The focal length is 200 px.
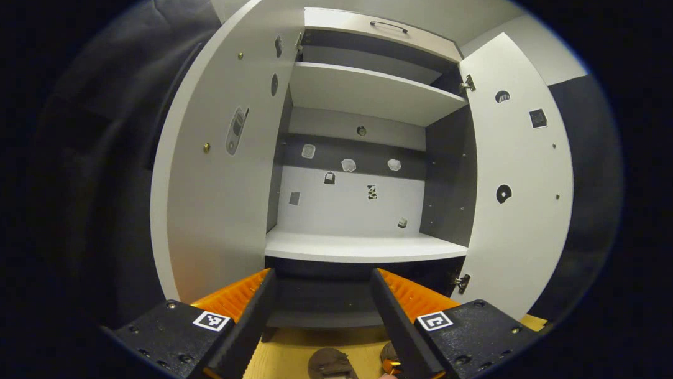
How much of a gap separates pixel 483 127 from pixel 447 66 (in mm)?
279

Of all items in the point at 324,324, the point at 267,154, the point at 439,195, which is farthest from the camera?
the point at 439,195

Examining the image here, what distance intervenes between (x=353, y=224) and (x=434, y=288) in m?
0.342

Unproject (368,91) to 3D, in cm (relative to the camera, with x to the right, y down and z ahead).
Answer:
(8.7, -29.2, 46.0)

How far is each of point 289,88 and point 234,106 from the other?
1.325ft

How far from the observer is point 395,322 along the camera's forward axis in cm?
7.9

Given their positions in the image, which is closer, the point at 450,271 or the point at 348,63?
the point at 450,271

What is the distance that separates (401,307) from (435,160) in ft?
1.952

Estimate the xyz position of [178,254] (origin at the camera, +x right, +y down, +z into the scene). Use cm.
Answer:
(-9.0, 4.4, 8.2)

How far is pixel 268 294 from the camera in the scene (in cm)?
11.4

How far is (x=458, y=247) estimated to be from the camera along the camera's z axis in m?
0.399

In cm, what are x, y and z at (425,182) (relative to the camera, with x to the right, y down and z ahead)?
(30.8, -2.6, 63.9)

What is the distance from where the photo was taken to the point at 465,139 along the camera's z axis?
16.88 inches

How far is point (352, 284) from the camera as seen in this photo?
1.757 feet

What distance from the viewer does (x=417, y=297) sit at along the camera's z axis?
0.316 ft

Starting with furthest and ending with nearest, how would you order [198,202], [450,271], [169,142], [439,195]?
1. [439,195]
2. [450,271]
3. [198,202]
4. [169,142]

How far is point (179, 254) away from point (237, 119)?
13.3 centimetres

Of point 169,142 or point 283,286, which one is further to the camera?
point 283,286

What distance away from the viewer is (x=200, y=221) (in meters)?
0.111

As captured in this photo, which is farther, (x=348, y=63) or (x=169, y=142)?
(x=348, y=63)

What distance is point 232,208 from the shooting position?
170 millimetres

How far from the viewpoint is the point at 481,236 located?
1.101 feet

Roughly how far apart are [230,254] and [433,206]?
581mm
